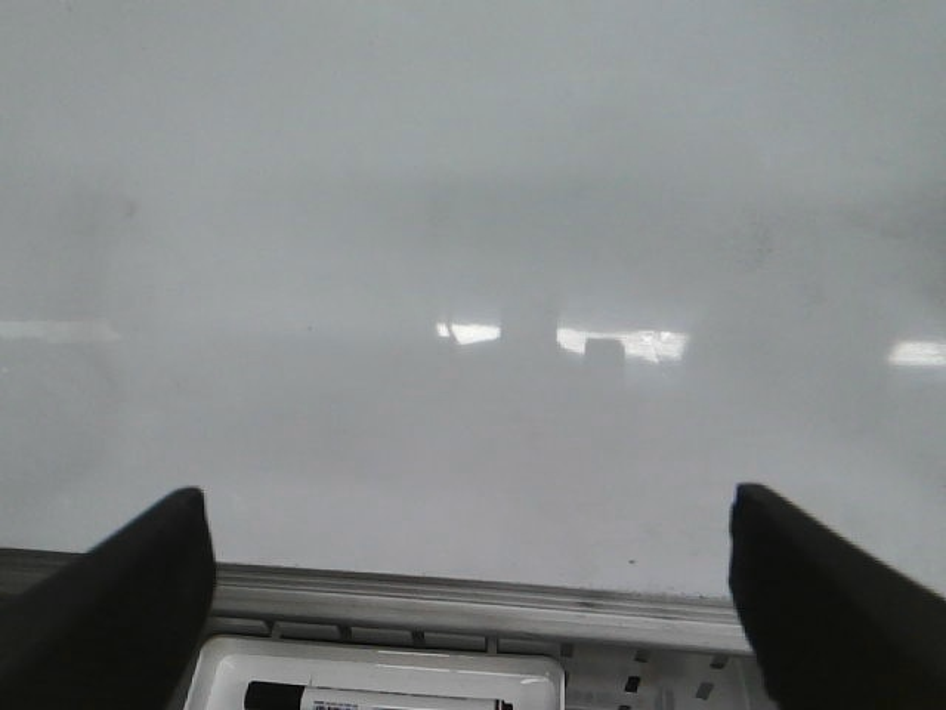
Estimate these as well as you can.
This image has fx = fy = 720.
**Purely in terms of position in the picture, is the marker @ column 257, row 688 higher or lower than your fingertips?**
In the picture, the marker @ column 257, row 688 appears lower than the fingertips.

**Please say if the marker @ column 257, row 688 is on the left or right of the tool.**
I'd say left.

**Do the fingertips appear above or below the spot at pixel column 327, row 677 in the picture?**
In the picture, the fingertips are above the spot at pixel column 327, row 677.

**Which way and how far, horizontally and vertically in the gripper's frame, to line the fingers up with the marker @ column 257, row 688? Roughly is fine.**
It's 0.12m left and 0.25m down.

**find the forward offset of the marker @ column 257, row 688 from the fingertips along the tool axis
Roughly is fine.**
Approximately 0.21m.

